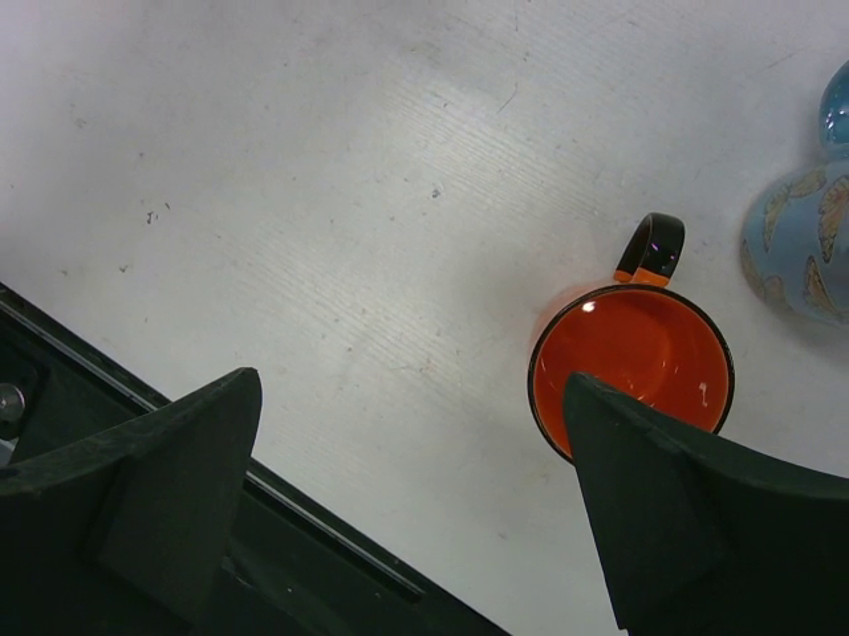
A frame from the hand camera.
Which direction, right or left, would a robot push the pale blue patterned vessel to get it to the orange mug?
left
Does the handle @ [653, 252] appear to the left or to the right of the pale blue patterned vessel in the frame?
left
